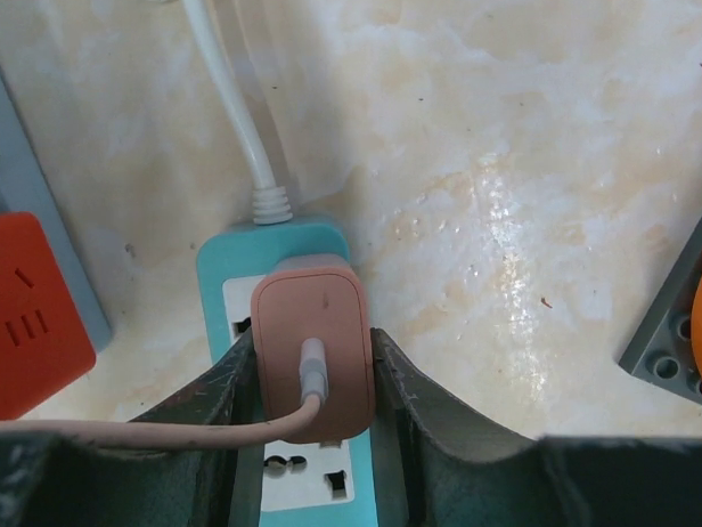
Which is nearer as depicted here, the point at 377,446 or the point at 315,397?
the point at 315,397

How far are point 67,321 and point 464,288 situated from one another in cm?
14.1

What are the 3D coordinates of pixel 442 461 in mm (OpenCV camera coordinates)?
(11, 24, 60)

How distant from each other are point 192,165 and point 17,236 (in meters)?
0.06

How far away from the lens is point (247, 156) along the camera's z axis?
17.4 centimetres

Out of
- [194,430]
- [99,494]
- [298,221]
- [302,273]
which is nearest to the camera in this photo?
[99,494]

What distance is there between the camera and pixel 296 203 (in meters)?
0.18

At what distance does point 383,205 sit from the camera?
18.4 centimetres

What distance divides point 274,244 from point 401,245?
2.07 inches

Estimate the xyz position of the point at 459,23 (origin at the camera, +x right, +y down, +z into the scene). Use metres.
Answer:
(0.037, -0.083, 0.171)

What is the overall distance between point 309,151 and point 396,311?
6.9cm

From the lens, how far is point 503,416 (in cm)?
19.4

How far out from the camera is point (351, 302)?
0.407 feet

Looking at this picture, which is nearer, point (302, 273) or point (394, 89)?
point (302, 273)

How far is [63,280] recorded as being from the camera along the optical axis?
0.17m

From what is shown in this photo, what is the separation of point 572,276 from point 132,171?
0.560 feet

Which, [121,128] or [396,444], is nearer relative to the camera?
[396,444]

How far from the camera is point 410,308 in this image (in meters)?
0.19

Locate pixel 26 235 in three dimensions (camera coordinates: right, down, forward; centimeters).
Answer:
(-10.5, -0.9, 15.5)

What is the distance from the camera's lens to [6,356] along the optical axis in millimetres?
132

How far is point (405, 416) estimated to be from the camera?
0.09 metres

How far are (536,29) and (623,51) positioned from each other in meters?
0.03

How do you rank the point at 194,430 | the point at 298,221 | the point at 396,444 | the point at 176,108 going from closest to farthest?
the point at 194,430
the point at 396,444
the point at 298,221
the point at 176,108
